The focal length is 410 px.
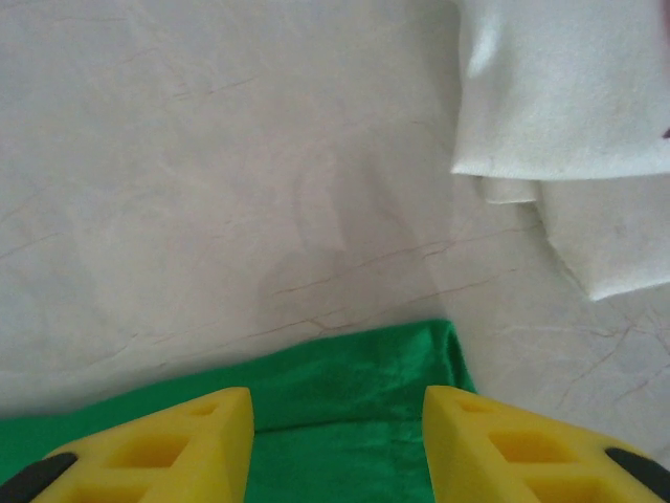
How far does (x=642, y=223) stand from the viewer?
0.08 metres

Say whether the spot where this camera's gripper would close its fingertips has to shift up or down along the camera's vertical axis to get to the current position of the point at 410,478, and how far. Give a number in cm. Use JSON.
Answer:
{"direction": "down", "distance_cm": 2.7}

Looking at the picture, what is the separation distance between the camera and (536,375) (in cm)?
10.4

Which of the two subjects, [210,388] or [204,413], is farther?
[210,388]

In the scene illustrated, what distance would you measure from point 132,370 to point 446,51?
0.12m

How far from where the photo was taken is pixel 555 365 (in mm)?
103

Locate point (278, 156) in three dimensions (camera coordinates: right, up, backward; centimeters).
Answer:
(-1.3, 2.4, -10.2)

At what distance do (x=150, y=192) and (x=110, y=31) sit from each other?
0.133 feet

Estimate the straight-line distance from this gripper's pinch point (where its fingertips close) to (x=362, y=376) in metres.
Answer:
0.02

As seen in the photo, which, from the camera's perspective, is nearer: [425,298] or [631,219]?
[631,219]

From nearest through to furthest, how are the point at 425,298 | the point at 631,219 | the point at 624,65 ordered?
the point at 624,65
the point at 631,219
the point at 425,298

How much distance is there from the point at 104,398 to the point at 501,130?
0.13 m

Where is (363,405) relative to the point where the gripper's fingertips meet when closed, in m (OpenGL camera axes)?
(0.008, -0.006, -0.017)

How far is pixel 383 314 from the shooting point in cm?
10.7

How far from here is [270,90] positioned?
10.0cm

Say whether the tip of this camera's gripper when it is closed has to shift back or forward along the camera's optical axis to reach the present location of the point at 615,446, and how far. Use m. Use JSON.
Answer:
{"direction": "back", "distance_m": 0.030}

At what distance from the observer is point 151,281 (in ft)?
0.38

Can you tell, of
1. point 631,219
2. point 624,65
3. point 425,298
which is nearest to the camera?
point 624,65

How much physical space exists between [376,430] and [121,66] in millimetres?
116

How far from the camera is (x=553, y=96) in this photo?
0.222 ft

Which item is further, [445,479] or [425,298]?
[425,298]

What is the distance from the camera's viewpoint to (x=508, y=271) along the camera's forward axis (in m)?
0.10

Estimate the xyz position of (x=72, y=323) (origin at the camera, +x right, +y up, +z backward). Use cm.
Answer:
(-7.6, -2.1, -12.0)

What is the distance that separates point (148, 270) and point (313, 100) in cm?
6.4

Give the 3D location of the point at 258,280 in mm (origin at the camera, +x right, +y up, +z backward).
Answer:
(-19, -7, -110)

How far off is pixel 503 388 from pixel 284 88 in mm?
94

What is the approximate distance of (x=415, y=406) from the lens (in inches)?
4.25
